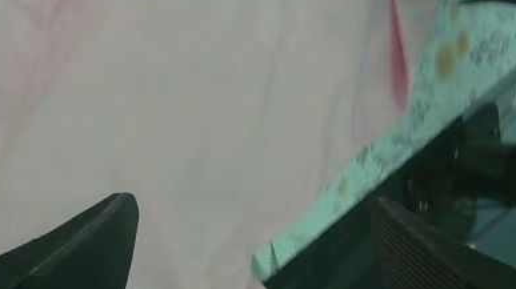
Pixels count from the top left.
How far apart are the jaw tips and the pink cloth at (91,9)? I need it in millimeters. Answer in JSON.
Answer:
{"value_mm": 180}
